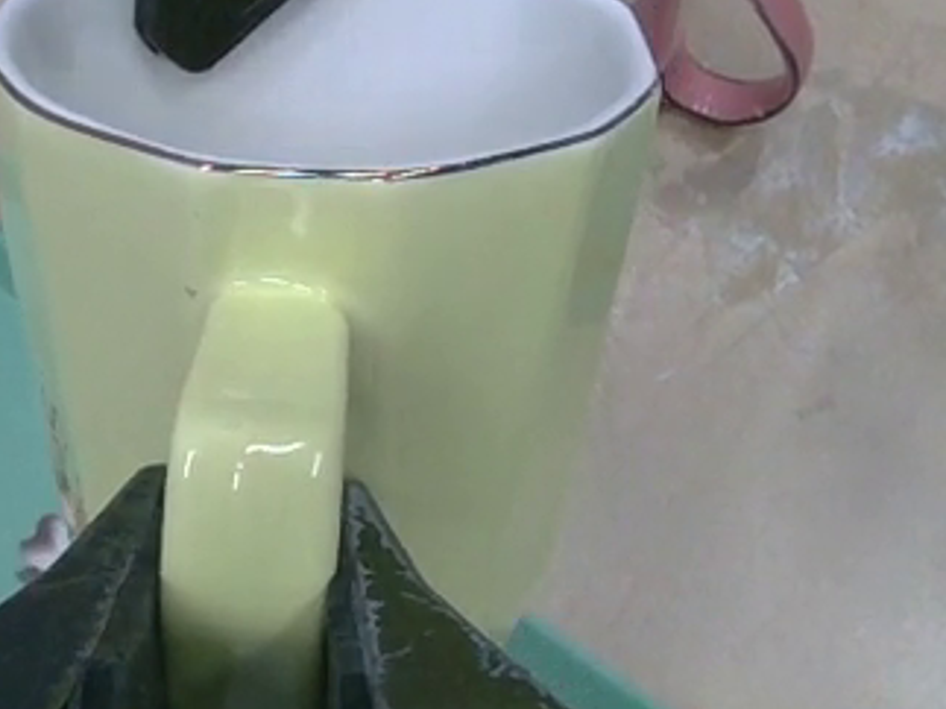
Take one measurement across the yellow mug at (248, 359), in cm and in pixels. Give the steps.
Real size ≈ 7.0 cm
Opposite edges: (39, 369), (600, 344)
Size in pixels = √((600 − 39)² + (369 − 344)²) = 562 px
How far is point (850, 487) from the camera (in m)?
0.370
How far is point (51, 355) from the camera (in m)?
0.156
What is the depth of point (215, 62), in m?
0.186
